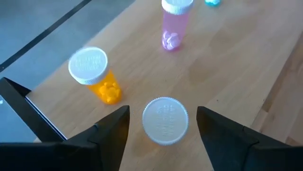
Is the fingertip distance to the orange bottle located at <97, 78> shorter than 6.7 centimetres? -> yep
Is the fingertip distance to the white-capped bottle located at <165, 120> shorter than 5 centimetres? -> yep
